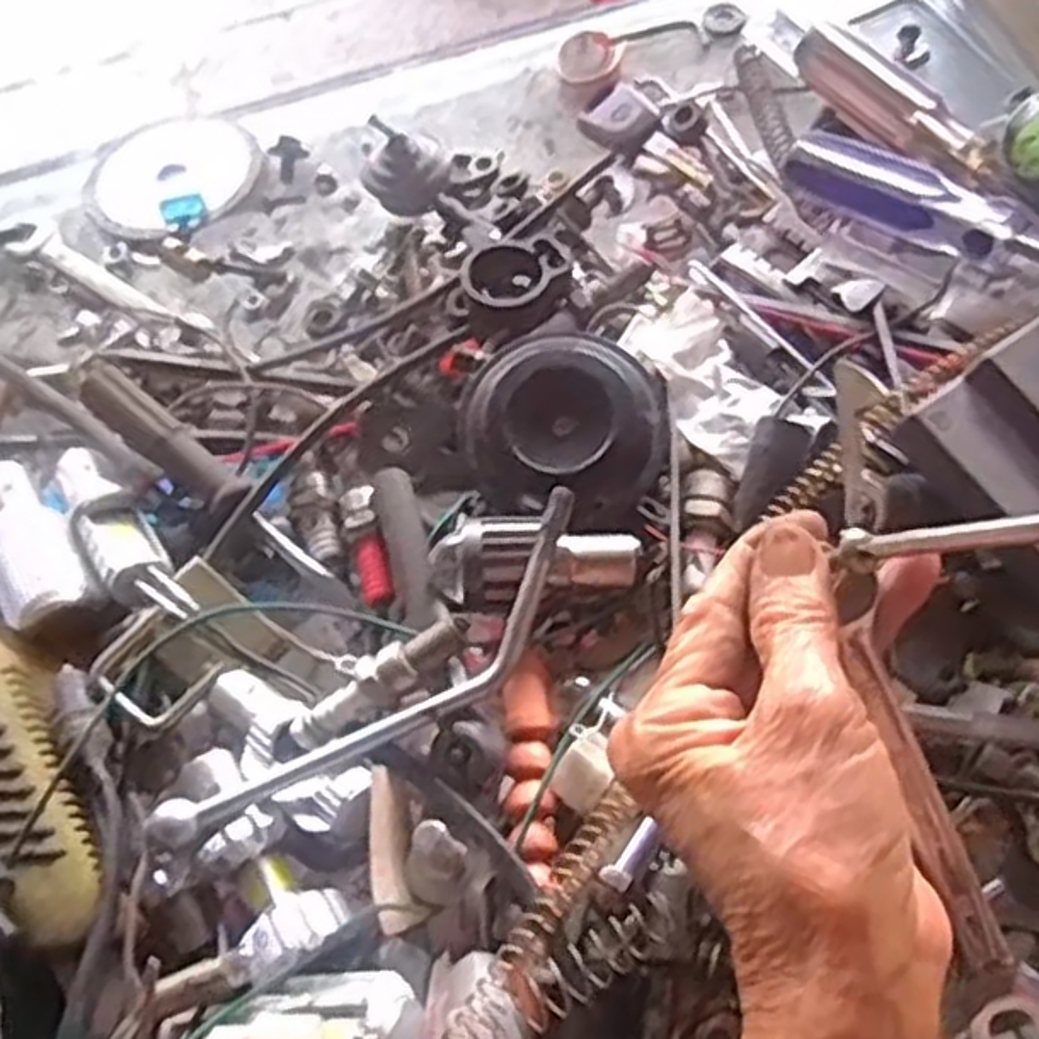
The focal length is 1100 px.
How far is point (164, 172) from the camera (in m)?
0.481
